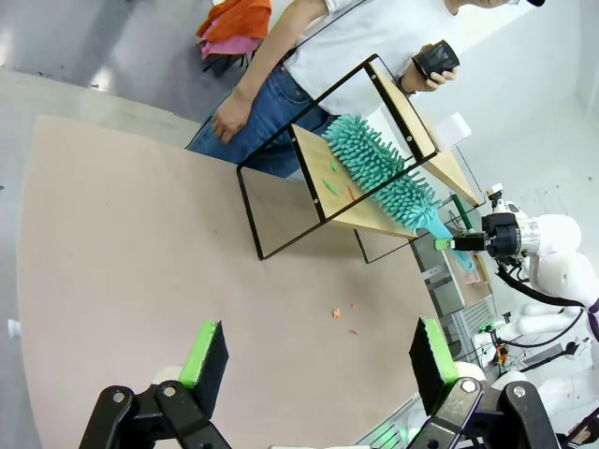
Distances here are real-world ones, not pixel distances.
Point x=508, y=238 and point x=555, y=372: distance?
322.9 cm
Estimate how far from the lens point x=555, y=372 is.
250.6 cm
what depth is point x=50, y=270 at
32.9 cm
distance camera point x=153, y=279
43.8 cm
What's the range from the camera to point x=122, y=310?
38.3 cm
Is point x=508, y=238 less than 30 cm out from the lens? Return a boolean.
False
